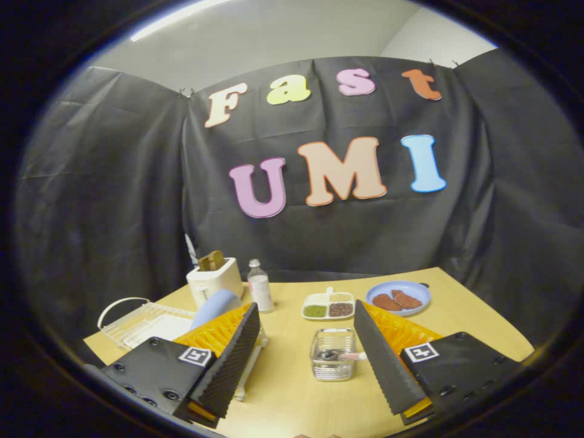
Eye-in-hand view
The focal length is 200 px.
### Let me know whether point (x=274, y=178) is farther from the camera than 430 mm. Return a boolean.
True

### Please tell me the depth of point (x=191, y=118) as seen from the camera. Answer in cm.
98.2 cm

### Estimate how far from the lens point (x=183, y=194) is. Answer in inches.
40.0 in

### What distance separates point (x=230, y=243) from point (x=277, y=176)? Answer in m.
0.466 m

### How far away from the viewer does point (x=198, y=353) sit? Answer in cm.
6.2 cm

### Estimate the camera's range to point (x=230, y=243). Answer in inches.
40.4 in

